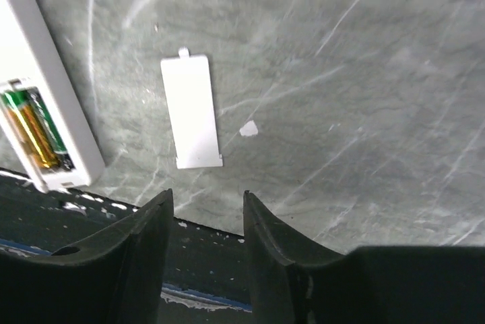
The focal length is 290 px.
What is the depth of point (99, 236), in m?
0.088
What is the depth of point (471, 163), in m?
0.161
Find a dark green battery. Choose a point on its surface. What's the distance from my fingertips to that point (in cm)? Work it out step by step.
Where the fingertips would meet: at (206, 197), depth ≈ 14.9 cm
Dark green battery: at (33, 94), depth ≈ 14.0 cm
Forward = object depth - fingertip depth = 14.0 - 14.9 = -0.9 cm
Right of the fingertips ≈ -8.3 cm
Down from the fingertips ≈ -5.0 cm
Straight-line distance = √(forward² + right² + down²) = √((-0.9)² + (-8.3)² + (-5.0)²) = 9.7 cm
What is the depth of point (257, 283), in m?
0.094
